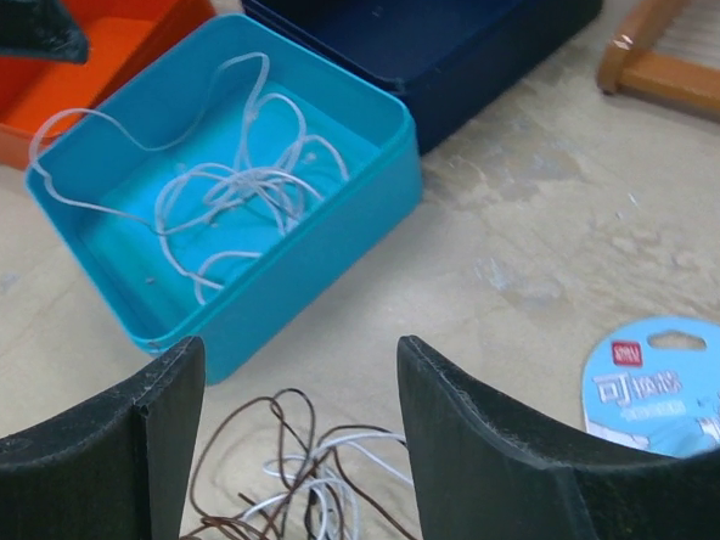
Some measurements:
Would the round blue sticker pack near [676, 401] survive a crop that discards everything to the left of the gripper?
Yes.
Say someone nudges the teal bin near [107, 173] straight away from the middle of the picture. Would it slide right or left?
Left.
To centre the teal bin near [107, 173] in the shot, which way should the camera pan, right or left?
Left.
